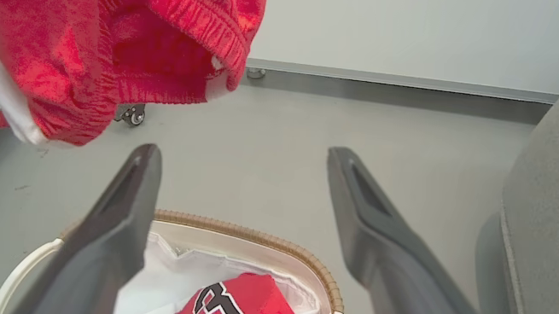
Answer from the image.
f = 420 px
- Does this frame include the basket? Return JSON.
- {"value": true}
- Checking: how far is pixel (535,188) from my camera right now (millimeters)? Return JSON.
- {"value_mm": 421}
